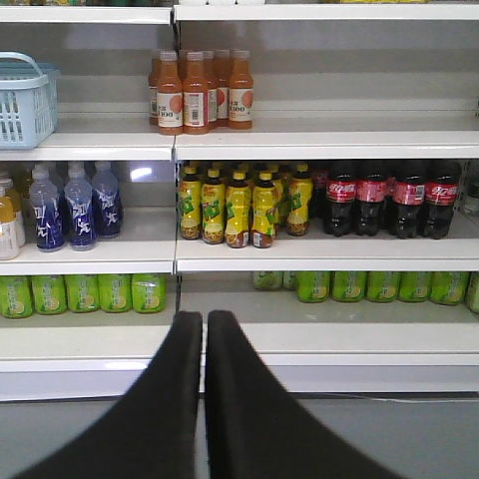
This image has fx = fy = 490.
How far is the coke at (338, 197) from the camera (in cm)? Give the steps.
Actual span ≈ 6.2 cm
Endpoints: (326, 197), (353, 199)
Span in the image = √((353 − 326)² + (199 − 197)²) = 27 px
Distance = focal length × actual span / span in the image = 490 × 6.2 / 27 = 112.5 cm
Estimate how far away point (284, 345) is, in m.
1.19
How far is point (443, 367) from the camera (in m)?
1.19
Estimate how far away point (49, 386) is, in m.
1.35
